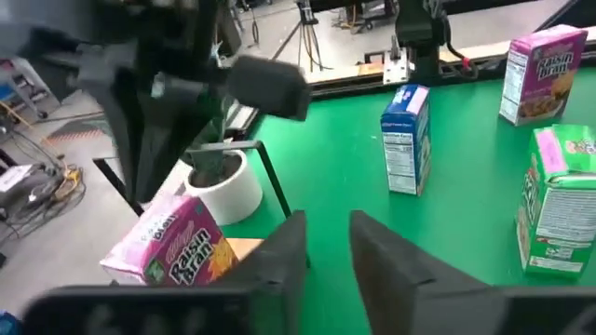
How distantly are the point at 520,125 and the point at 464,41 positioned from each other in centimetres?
268.7

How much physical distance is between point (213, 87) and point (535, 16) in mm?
3518

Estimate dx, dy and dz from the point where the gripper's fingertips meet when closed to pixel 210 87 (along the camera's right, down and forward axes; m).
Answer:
(-0.063, -0.068, 0.066)

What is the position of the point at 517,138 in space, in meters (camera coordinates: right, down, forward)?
(0.316, -0.047, 0.435)

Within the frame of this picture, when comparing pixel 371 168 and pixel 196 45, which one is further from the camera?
pixel 371 168

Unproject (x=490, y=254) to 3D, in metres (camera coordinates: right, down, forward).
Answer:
(0.198, 0.088, 0.311)

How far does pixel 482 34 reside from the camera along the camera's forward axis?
2646 mm

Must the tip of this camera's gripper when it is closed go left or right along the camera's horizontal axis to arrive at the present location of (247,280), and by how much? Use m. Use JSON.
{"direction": "left", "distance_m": 0.021}

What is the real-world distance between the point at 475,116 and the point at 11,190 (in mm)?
3274

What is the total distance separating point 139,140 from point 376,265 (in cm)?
16.9

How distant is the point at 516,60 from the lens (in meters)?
0.414

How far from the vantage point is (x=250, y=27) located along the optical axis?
4893 mm

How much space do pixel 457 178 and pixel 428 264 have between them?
1.266ft

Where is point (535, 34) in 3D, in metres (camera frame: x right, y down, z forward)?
(0.316, -0.182, 0.400)

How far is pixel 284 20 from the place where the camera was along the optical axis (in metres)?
4.745

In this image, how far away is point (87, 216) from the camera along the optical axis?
207.9 centimetres

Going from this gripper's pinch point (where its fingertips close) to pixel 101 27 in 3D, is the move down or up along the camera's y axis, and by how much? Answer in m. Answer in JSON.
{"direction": "up", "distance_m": 0.075}

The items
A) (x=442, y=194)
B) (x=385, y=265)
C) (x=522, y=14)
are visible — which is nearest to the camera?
(x=385, y=265)

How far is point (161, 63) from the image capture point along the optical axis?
0.582 feet

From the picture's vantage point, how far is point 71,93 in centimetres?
456.2

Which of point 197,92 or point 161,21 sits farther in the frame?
point 197,92

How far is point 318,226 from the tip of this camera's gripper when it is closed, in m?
0.299

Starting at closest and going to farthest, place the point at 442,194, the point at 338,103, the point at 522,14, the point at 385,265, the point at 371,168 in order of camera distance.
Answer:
the point at 385,265, the point at 442,194, the point at 371,168, the point at 338,103, the point at 522,14

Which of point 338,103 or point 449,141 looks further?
point 338,103

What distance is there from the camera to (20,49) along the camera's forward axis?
0.165 m

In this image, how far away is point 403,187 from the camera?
39.8 centimetres

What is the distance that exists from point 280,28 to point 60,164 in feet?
10.863
